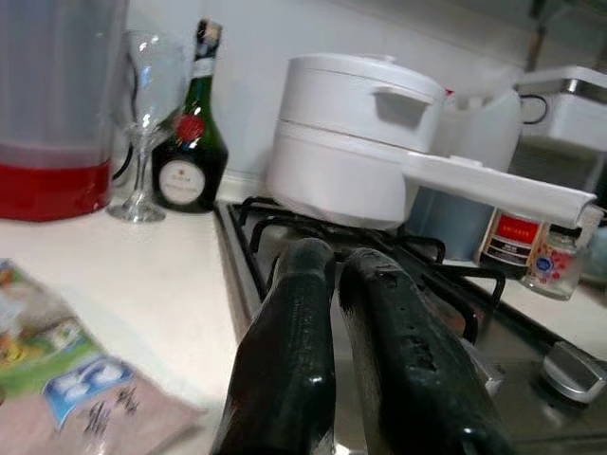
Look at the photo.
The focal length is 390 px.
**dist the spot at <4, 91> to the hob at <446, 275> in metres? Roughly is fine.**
about 0.48 m

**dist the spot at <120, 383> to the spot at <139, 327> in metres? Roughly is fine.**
about 0.09 m

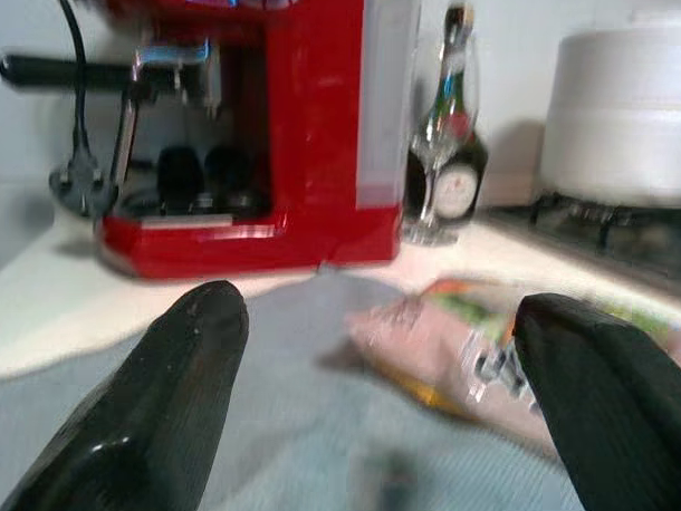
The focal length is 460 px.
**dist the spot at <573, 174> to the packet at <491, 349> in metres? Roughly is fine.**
about 0.38 m

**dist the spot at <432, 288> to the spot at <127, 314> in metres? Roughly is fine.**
about 0.20 m

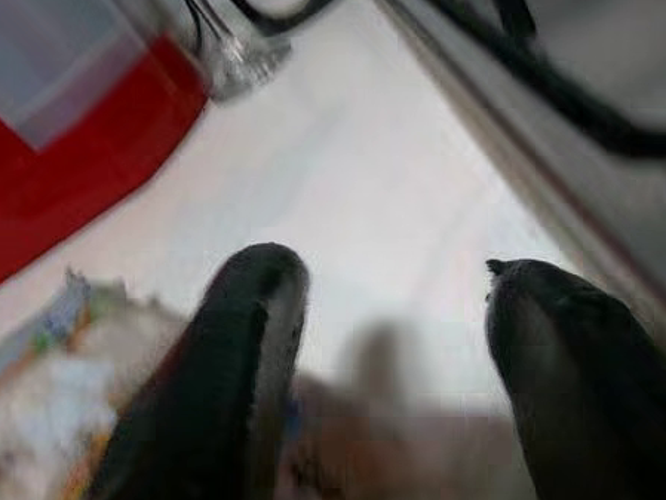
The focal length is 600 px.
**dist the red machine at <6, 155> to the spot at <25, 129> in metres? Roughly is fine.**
about 0.02 m

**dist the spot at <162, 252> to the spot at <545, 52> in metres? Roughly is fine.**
about 0.19 m

